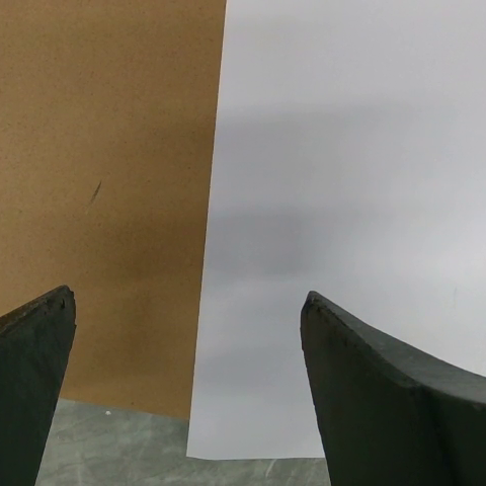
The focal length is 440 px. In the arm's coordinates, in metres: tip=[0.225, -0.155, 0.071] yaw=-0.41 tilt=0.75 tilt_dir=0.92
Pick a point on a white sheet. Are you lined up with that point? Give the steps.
White sheet: at (422, 196)
Going straight down, the gripper lands at: (165, 262)
Error right in the image ≈ 0.134 m
Error up in the image ≈ 0.031 m
Image right, in the arm's axes = (cos(yaw), sin(yaw)) = (cos(-0.41), sin(-0.41)) = (0.917, -0.399)
Image up, in the arm's axes = (-sin(yaw), cos(yaw)) = (0.399, 0.917)
Move = error right × image right + error up × image up = 0.134 × (0.917, -0.399) + 0.031 × (0.399, 0.917) = (0.135, -0.025) m
Target = tip + move = (0.225, -0.155) + (0.135, -0.025) = (0.360, -0.180) m
Length of the move = √(0.135² + (-0.025)²) = 0.137 m
Lined up (within 0.02 m)? 0.137 ≥ 0.02, so no
